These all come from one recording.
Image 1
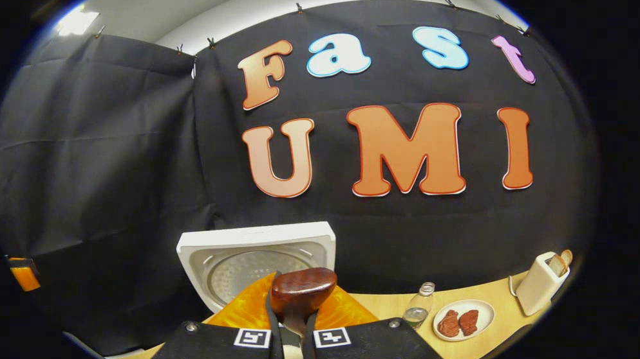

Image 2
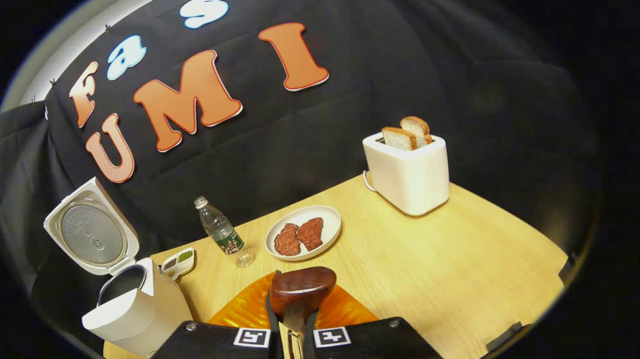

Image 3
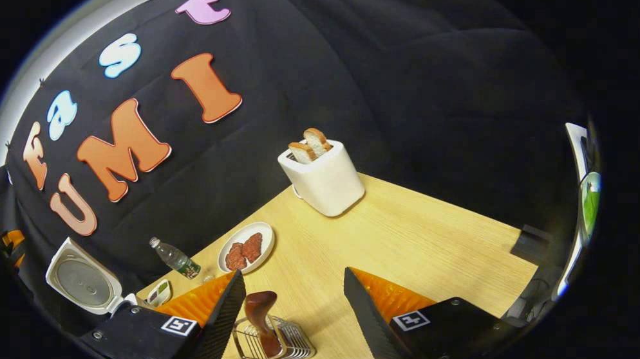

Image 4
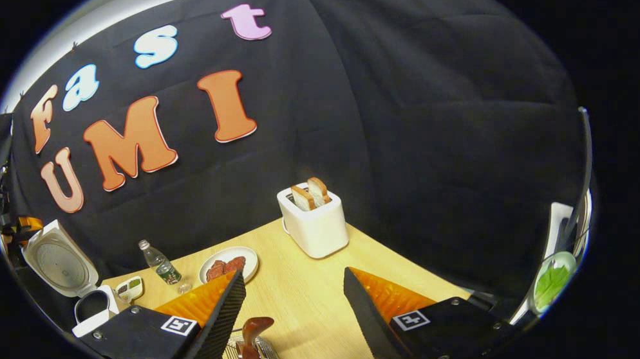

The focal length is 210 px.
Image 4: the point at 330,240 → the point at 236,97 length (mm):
637
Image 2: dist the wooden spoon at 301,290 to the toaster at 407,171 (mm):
331
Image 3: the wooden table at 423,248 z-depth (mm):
297
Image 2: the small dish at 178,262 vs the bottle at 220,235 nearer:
bottle
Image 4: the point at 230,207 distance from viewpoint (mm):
736
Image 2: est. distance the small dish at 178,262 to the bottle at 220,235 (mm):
328
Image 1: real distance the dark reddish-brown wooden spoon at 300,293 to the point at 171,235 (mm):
858
